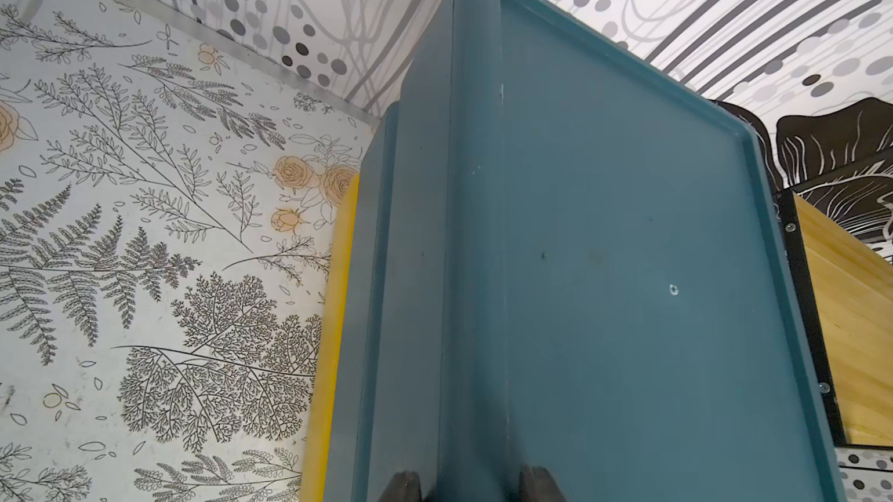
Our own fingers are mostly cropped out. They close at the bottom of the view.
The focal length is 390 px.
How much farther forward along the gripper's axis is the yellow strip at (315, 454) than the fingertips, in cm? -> 9.6 centimetres forward.
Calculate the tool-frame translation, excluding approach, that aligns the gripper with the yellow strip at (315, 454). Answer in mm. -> It's 88 millimetres left and 110 millimetres down in the gripper's frame.
